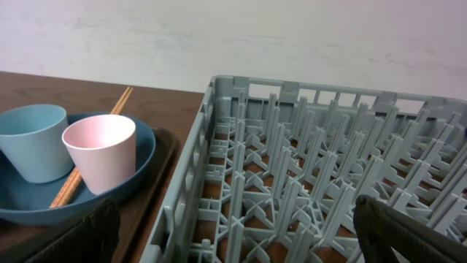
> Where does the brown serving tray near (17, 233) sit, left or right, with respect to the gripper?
Confirmed: left.
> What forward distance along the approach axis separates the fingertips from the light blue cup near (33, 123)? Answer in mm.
206 millimeters ahead.
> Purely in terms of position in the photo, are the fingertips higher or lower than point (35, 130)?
In the photo, the fingertips appear lower than point (35, 130).
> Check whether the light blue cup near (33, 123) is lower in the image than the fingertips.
No.
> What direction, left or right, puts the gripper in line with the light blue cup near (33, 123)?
Hmm, left.
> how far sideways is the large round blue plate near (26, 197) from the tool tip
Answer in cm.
It's 25.1 centimeters left.
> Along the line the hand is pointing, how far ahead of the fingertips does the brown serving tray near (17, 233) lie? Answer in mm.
Estimated 109 millimeters.
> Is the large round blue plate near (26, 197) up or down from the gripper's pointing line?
Shift down.
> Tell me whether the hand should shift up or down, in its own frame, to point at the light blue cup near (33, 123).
Shift down.
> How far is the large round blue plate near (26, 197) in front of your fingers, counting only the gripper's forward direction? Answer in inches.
Still 6.0 inches.
